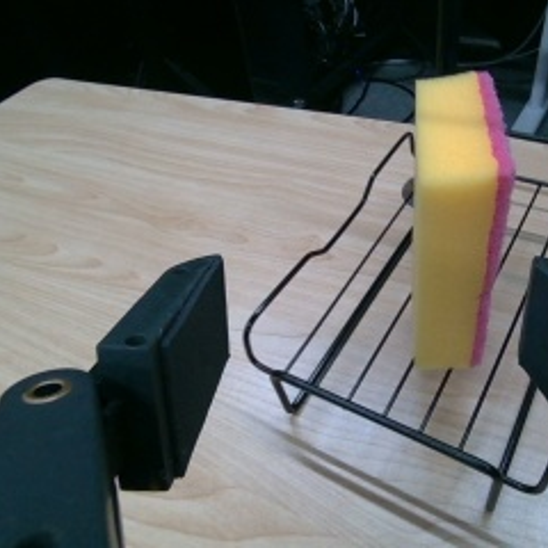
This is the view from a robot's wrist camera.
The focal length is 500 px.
Query: Along its longest axis, how long is the sponge at (464, 163), in mm? Number only.
Result: 124
Query: Teleop here, how wide is the sponge at (464, 163) so I can set the jaws, in mm? Number only.
Result: 30
Query: how far away is the sponge at (464, 163) from the camera in this shot
I need it in mm. Number only.
Result: 158
